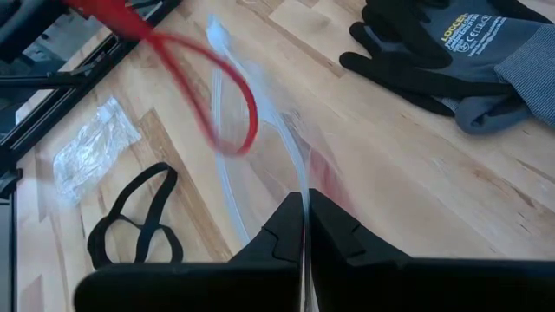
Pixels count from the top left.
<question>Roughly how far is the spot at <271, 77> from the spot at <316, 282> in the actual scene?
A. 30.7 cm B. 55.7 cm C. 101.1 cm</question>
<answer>A</answer>
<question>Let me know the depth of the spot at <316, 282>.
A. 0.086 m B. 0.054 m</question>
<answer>A</answer>
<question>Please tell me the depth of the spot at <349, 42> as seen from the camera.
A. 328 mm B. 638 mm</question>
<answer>A</answer>
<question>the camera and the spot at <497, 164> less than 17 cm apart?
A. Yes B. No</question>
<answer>B</answer>
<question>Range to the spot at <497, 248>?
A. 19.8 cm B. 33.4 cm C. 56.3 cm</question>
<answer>A</answer>
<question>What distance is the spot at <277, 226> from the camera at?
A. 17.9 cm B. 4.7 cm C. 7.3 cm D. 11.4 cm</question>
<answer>C</answer>
